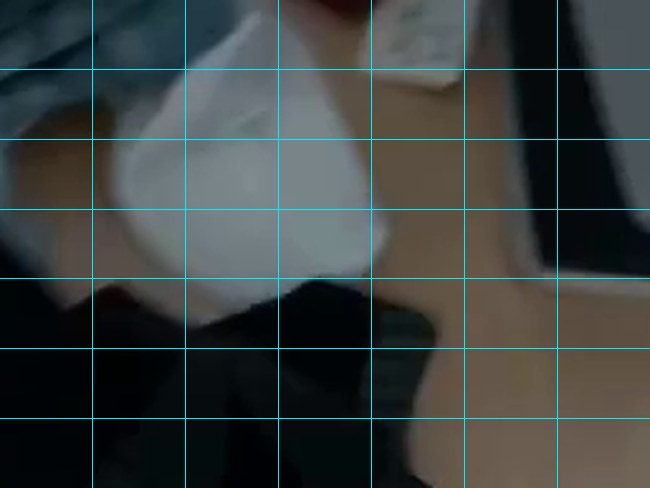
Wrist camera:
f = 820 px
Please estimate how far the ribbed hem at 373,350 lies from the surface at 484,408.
6.1 centimeters
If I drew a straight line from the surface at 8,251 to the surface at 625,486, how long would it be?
21.9 centimeters
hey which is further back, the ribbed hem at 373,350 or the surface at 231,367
The ribbed hem at 373,350
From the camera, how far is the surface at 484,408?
29.7 centimeters
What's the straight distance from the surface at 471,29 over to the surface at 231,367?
25.2 centimeters
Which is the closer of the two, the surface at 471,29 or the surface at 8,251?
The surface at 8,251
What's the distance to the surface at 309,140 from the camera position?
29.3 centimeters
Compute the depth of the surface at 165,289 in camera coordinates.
28.0 centimeters
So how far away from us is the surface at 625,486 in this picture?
30.2 centimeters
